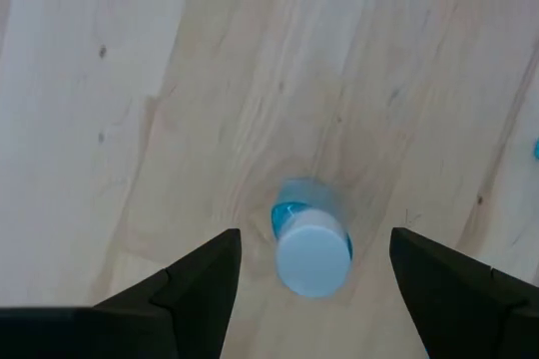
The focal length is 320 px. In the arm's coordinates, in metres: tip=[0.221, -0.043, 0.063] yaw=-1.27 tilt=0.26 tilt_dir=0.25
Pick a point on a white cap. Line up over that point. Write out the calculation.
White cap: at (313, 259)
Where the gripper would land: (313, 239)
Gap right in the image ≈ -0.001 m
Gap up in the image ≈ -0.003 m
Image right, in the arm's axes = (cos(yaw), sin(yaw)) = (cos(-1.27), sin(-1.27)) = (0.296, -0.955)
Image up, in the arm's axes = (-sin(yaw), cos(yaw)) = (0.955, 0.296)
Move = gap right × image right + gap up × image up = -0.001 × (0.296, -0.955) + (-0.003) × (0.955, 0.296) = (-0.003, 0.000) m
New position = tip + move = (0.221, -0.043) + (-0.003, 0.000) = (0.218, -0.043) m
Distance to move = √((-0.003)² + 0.000²) = 0.003 m
Lined up before the move (within 0.02 m)? 0.003 < 0.02, so yes
